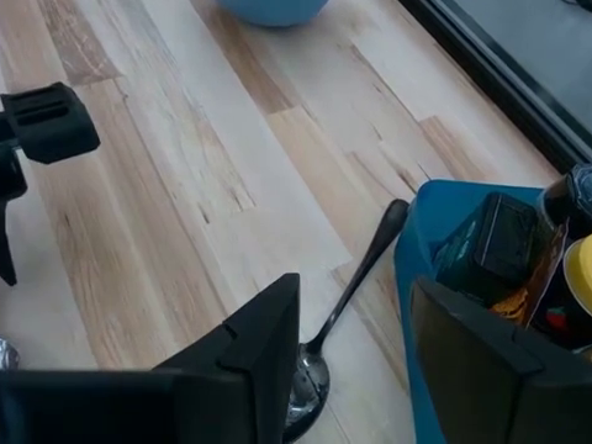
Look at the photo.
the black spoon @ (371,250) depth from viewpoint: 29.5 centimetres
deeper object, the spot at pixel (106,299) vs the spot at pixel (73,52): The spot at pixel (73,52)
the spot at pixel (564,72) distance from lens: 192.9 centimetres
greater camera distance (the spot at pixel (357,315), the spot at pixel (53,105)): The spot at pixel (357,315)
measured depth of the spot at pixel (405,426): 24.1 centimetres
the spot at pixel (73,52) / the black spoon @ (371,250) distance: 30.7 centimetres
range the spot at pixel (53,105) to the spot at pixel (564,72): 236.7 centimetres
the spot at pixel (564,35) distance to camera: 208.8 centimetres
